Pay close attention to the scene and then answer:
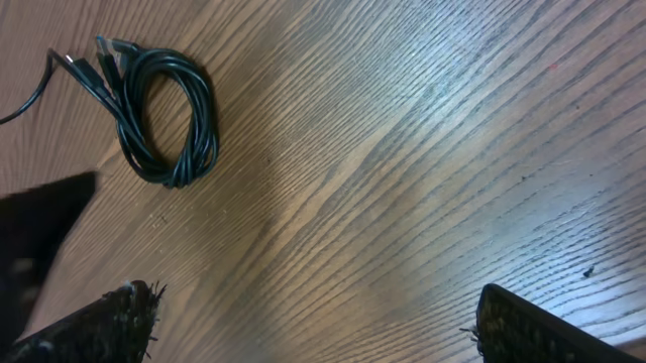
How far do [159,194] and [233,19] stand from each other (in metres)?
0.178

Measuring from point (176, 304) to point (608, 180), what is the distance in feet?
1.222

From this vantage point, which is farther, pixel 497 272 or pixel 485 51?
pixel 497 272

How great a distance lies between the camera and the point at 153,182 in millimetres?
300

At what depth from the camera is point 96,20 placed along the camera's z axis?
1.000ft

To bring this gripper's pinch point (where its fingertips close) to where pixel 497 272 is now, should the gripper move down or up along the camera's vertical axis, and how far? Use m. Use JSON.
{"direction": "down", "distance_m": 0.023}

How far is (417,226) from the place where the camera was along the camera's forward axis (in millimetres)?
219

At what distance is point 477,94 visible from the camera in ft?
0.617

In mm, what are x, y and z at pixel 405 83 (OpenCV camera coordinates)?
(53, -60, 204)

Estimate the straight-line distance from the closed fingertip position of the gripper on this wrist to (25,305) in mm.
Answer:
140

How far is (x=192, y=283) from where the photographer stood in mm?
326

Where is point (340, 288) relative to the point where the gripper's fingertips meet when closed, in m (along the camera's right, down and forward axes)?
(0.016, 0.050, 0.160)

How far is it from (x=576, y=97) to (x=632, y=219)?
2.78 inches

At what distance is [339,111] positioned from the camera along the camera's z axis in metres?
0.225

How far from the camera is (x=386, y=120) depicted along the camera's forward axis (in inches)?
8.40

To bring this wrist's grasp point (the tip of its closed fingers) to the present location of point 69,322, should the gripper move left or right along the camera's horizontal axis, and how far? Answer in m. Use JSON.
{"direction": "left", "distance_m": 0.052}

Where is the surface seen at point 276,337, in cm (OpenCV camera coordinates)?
(-4.0, 14.2, 29.4)

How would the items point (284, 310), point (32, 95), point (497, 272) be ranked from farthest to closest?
point (32, 95)
point (284, 310)
point (497, 272)

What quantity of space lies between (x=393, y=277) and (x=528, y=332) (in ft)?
0.542

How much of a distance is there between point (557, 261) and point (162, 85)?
0.323 m

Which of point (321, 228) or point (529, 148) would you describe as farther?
point (321, 228)

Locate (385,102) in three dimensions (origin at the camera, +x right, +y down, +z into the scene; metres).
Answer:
(0.042, -0.050, 0.211)

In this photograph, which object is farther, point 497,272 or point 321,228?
point 321,228

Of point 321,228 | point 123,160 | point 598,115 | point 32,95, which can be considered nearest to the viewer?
point 598,115

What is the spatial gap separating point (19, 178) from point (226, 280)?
0.341 m

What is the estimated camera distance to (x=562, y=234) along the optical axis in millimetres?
185

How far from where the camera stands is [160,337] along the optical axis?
1.204ft
